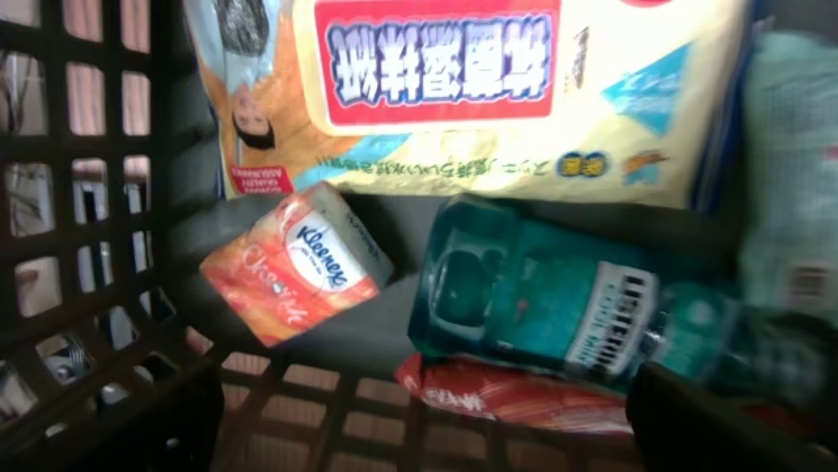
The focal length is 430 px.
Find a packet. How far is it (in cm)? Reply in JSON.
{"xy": [304, 268], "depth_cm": 18.1}
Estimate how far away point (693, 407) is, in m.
0.073
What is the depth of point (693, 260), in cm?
19.3
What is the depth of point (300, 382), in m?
0.208
